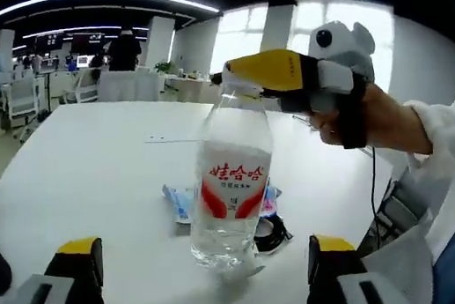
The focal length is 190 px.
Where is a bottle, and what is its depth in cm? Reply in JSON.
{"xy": [236, 145], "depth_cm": 11.3}
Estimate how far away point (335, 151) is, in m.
0.882
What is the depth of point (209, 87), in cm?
346.9
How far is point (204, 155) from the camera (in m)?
0.119
